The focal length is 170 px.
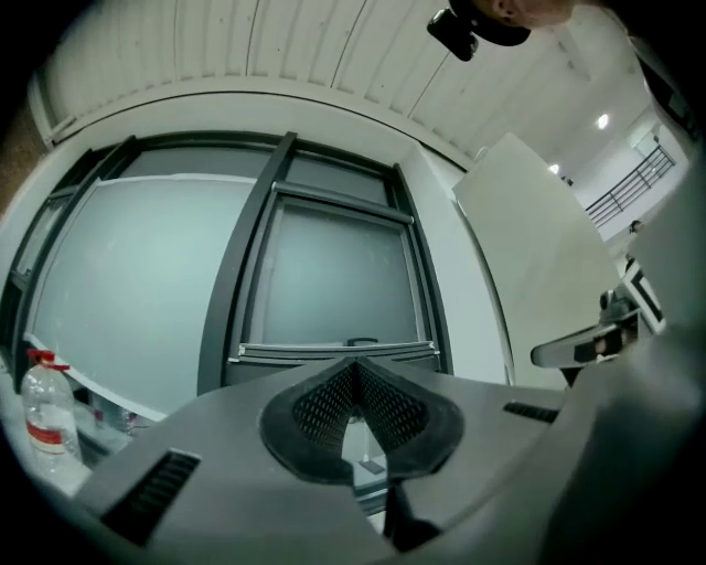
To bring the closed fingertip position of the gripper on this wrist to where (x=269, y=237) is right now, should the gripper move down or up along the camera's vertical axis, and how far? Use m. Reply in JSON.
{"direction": "up", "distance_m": 0.245}

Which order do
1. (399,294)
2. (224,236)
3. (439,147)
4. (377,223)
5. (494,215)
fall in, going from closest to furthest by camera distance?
(494,215) → (224,236) → (399,294) → (377,223) → (439,147)

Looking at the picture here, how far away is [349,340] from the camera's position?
625mm

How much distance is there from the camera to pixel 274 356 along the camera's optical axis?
1.570 ft

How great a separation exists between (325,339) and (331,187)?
101.3 cm

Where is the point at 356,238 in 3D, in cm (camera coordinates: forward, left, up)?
(89.6, -2.2, 22.6)

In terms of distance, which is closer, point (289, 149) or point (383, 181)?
point (289, 149)

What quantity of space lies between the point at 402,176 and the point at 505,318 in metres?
1.25

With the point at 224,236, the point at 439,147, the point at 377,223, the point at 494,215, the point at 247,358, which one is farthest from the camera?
the point at 439,147

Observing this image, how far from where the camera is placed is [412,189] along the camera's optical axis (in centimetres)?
110.7

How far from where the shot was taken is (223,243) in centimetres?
60.5

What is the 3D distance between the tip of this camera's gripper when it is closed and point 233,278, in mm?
555

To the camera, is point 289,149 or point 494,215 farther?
point 289,149

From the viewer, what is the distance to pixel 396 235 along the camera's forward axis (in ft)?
3.36

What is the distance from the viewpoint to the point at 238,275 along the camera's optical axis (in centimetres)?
50.1

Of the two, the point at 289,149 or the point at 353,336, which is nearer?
the point at 353,336

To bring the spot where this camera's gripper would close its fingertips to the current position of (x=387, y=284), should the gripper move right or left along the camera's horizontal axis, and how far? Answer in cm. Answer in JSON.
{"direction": "right", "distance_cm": 17.1}

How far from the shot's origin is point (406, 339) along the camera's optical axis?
0.76 metres

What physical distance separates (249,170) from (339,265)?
2.961 ft

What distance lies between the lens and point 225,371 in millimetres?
391

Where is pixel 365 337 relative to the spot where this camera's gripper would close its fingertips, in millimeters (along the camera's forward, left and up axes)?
(580, -47, -191)

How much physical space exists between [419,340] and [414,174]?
1135 mm

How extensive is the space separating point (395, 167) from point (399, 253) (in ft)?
2.96

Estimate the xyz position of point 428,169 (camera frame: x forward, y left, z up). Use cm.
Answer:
(92.7, -49.9, 73.3)

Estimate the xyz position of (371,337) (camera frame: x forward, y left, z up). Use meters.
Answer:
(0.699, -0.079, -0.248)

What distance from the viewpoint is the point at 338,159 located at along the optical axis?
1200 mm

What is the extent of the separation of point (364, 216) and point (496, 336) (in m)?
0.86
